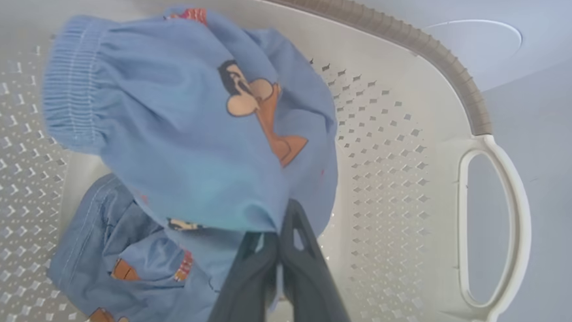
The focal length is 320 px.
Along the viewing direction, how far away is point (28, 258) (cm)? Answer: Point (28, 258) lies at roughly 20.8cm from the camera.
Give the depth of point (9, 302) relative to the camera. Give it in cm. Answer: Relative to the camera, point (9, 302) sits at a depth of 19.0cm.
Of point (113, 192) and point (306, 48), which lies nearer to the camera? Answer: Comparing how far point (113, 192) and point (306, 48) are from the camera, the nearer is point (306, 48).
what depth is point (63, 14) at
Give it in cm. Answer: Point (63, 14) lies at roughly 15.2cm from the camera.
